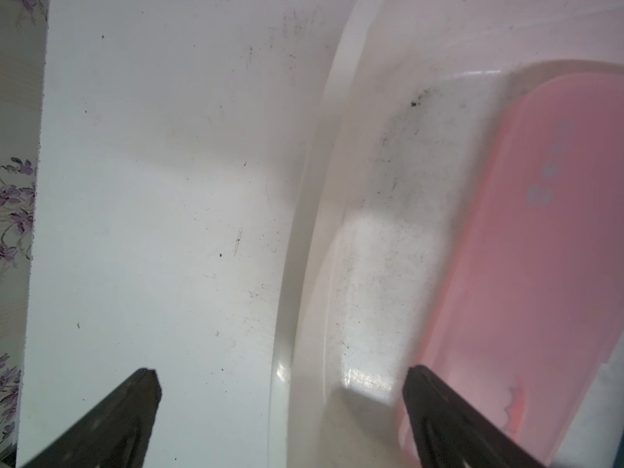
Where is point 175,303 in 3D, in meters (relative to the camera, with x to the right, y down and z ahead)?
(-0.108, 0.051, 0.195)

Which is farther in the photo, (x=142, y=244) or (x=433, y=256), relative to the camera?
(x=142, y=244)

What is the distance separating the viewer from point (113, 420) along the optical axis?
67 mm

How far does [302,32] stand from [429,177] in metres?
0.115

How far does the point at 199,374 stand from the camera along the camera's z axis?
199 mm

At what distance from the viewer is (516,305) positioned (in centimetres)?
16.8

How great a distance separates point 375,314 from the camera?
0.586 feet

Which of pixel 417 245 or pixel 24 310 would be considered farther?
pixel 24 310

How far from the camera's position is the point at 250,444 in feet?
0.659

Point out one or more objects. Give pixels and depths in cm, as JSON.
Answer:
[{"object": "pink case", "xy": [561, 243], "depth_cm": 16.2}]

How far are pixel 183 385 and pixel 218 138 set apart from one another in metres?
0.183

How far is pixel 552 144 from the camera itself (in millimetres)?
157

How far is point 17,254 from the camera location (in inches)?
9.78

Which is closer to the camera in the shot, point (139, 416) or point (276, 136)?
point (139, 416)

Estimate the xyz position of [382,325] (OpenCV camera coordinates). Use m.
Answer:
(0.044, 0.056, 0.179)

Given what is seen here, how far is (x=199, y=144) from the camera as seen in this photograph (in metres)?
0.179

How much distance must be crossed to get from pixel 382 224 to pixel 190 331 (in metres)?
0.161

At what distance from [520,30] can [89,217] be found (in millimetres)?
310
